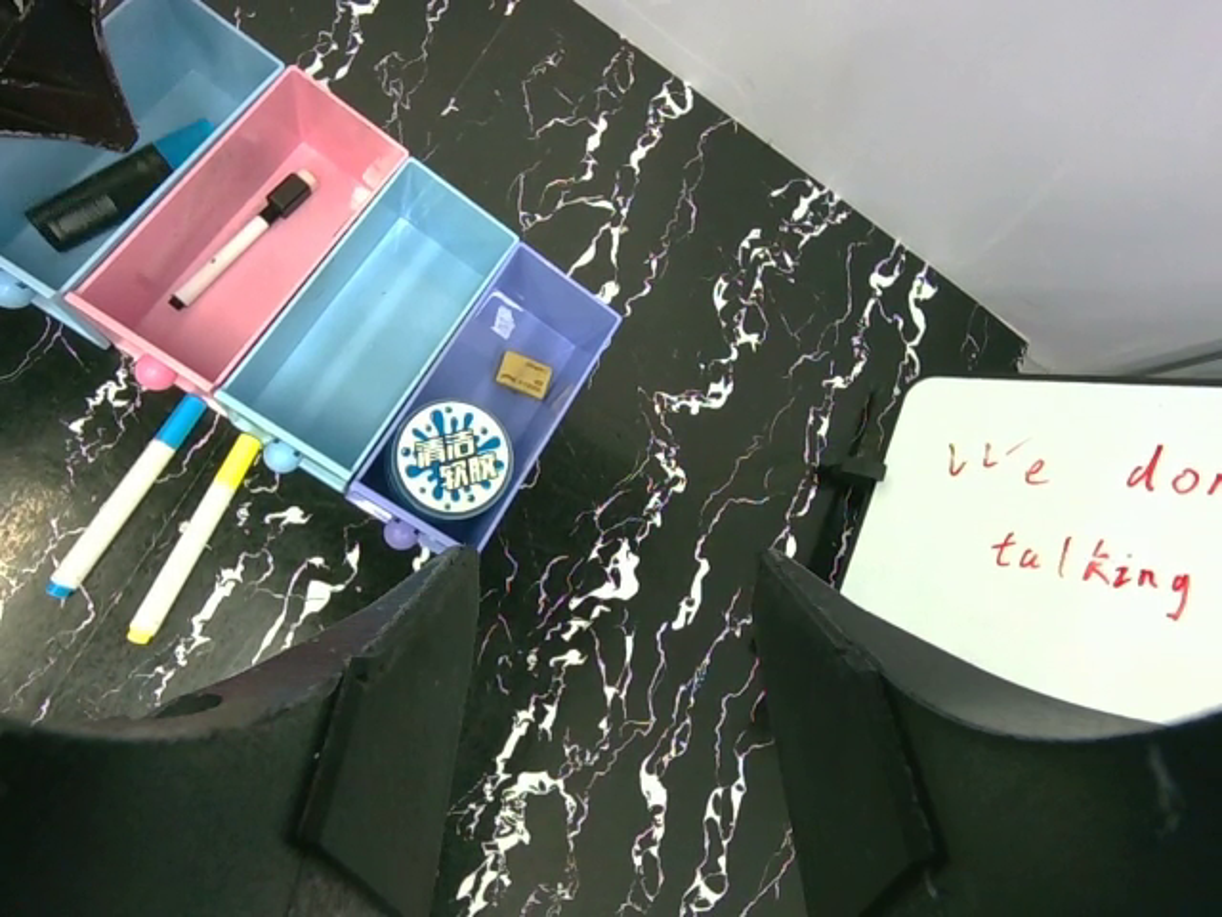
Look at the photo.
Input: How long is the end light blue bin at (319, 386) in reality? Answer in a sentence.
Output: At full length, the end light blue bin at (319, 386) measures close to 180mm.
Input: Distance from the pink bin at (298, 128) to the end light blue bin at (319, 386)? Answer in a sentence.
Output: Measured point to point, the end light blue bin at (319, 386) and the pink bin at (298, 128) are 153mm apart.
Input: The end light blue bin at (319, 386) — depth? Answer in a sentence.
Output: The range from the camera to the end light blue bin at (319, 386) is 440mm.
